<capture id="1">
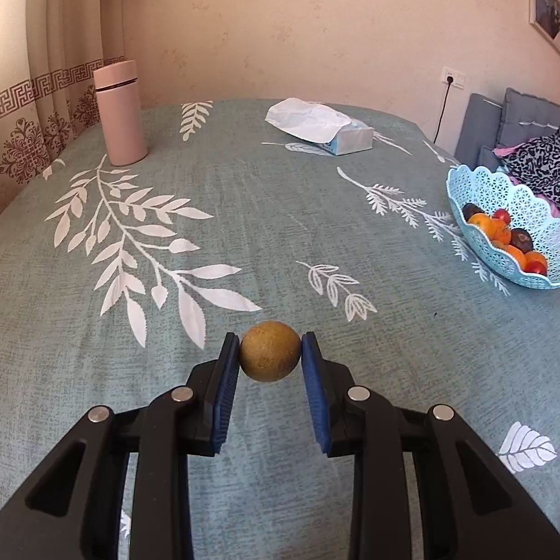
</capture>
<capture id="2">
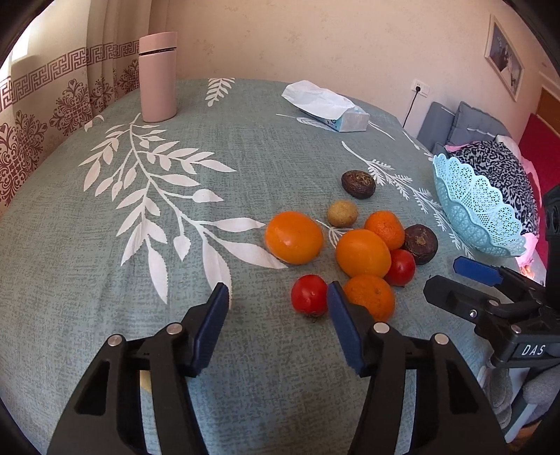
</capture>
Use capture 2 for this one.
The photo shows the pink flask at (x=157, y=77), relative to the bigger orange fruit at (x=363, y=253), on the left.
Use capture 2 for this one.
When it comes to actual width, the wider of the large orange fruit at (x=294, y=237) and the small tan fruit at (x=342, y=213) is the large orange fruit.
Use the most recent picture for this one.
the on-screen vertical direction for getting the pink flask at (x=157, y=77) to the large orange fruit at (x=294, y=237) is down
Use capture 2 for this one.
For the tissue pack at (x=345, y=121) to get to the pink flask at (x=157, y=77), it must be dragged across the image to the left.
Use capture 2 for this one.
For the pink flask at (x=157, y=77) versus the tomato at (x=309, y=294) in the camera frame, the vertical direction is up.
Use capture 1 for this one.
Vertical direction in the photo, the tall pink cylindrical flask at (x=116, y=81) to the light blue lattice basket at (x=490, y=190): down.
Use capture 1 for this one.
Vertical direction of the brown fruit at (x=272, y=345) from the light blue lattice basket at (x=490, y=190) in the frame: down
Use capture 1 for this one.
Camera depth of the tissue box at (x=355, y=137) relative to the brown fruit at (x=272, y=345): farther.
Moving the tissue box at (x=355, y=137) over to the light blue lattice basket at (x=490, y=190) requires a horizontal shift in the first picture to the right.
